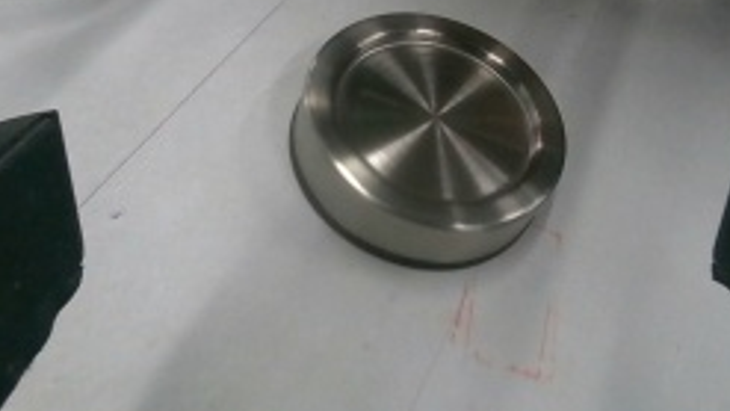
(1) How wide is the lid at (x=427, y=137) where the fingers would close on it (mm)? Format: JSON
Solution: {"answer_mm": 67}
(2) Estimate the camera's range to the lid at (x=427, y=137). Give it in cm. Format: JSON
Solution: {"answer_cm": 16.3}
